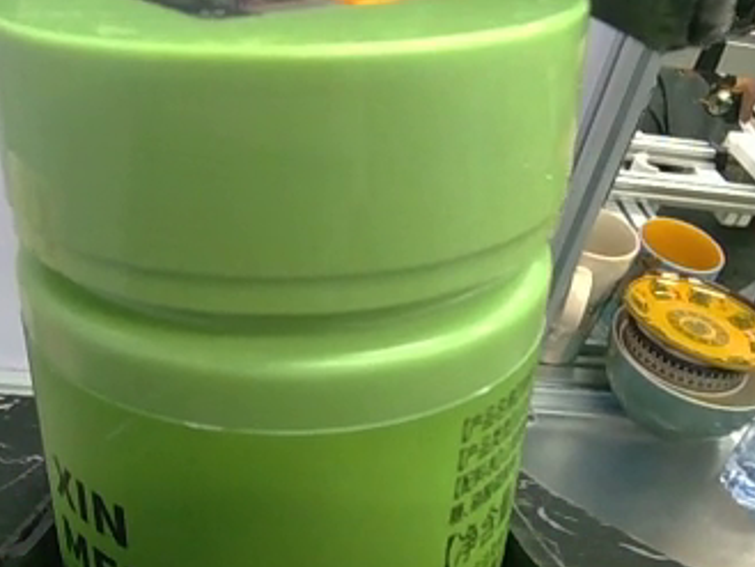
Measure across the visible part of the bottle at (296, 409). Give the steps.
Actual size ≈ 4.6 cm
Edges: (37, 409), (526, 409)
Apparent size = 526 - 37 = 489 px
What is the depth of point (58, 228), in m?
0.070
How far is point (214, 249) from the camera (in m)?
0.065
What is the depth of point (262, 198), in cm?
6.2
